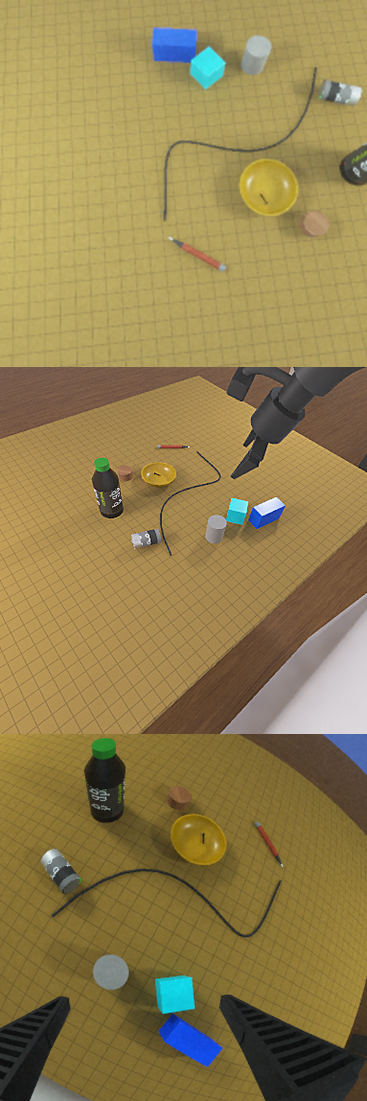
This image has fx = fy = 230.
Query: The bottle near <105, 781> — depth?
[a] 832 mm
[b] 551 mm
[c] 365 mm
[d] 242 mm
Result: d
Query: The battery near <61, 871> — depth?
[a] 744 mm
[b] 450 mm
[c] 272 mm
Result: c
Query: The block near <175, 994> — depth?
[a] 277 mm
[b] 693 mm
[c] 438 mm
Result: a
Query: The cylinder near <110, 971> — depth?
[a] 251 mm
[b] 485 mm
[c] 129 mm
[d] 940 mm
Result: a
